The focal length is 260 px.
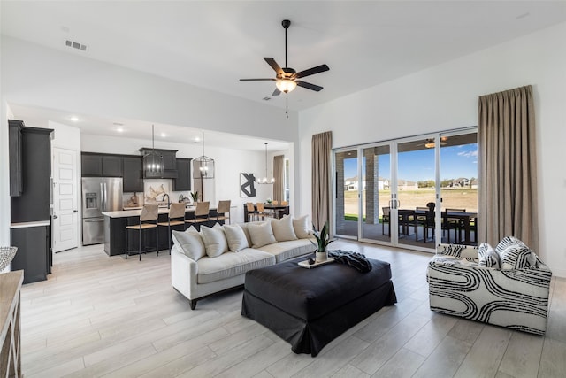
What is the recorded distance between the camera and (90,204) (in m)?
7.14

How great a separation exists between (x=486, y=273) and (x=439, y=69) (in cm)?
415

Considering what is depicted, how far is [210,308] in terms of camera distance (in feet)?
10.2

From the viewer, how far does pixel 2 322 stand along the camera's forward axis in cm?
115

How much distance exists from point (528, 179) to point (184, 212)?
6.57 meters

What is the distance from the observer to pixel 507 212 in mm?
4242

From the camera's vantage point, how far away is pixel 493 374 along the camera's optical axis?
1.95 meters

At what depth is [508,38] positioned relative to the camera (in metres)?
4.20

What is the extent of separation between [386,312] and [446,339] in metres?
0.63

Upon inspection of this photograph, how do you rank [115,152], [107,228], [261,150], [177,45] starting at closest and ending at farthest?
1. [177,45]
2. [107,228]
3. [115,152]
4. [261,150]

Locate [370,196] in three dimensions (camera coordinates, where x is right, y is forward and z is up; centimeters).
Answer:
(216, 645, -20)

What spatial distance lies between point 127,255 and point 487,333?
6147 mm

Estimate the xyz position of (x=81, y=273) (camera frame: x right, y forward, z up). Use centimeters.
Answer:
(-349, 451, -146)

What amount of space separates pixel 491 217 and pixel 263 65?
4.80 metres

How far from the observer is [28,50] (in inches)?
153

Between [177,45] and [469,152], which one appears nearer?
[177,45]

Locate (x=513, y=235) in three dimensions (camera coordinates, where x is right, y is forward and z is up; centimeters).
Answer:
(373, 421, -75)

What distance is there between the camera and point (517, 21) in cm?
375

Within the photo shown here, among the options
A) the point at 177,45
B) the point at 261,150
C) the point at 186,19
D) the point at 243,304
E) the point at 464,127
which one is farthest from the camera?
the point at 261,150

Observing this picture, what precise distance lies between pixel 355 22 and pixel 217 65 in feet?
8.25

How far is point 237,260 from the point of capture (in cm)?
348

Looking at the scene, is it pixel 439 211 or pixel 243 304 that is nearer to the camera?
pixel 243 304

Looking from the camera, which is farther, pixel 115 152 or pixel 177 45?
pixel 115 152
